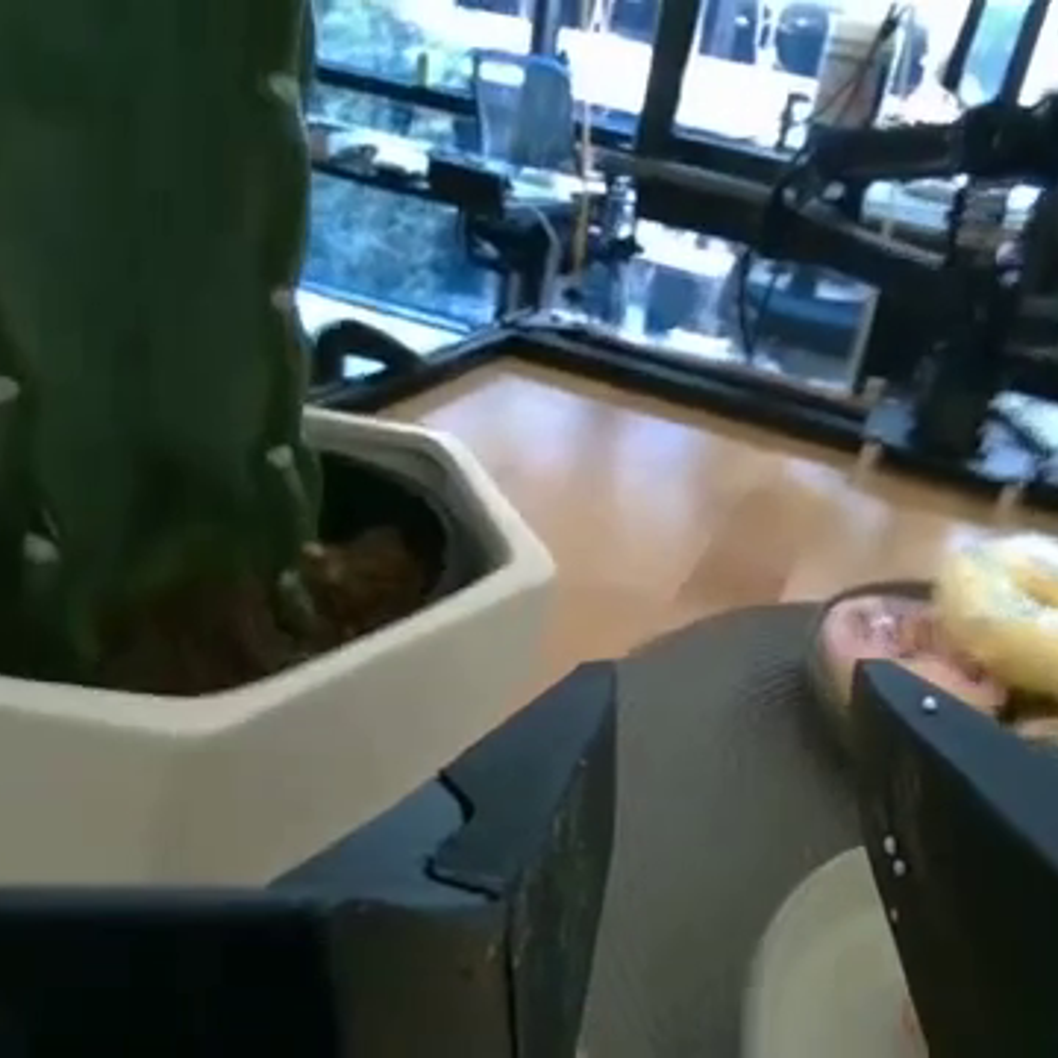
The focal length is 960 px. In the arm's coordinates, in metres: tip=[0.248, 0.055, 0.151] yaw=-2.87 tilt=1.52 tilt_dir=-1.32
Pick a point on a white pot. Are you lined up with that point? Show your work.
White pot: pixel (89, 780)
Spot straight below the gripper: below the image
Error right in the image ≈ -0.074 m
Error up in the image ≈ 0.001 m
Image right, in the arm's axes = (cos(yaw), sin(yaw)) = (cos(-2.87), sin(-2.87)) = (-0.963, -0.268)
Image up, in the arm's axes = (-sin(yaw), cos(yaw)) = (0.268, -0.963)
Move = error right * image right + error up * image up = -0.074 * (-0.963, -0.268) + 0.001 * (0.268, -0.963) = (0.072, 0.019) m
Target = tip + move = (0.248, 0.055) + (0.072, 0.019) = (0.320, 0.074) m
Distance to move = sqrt(0.072^2 + 0.019^2) = 0.074 m
Lined up (within 0.02 m)? 0.074 >= 0.02, so no
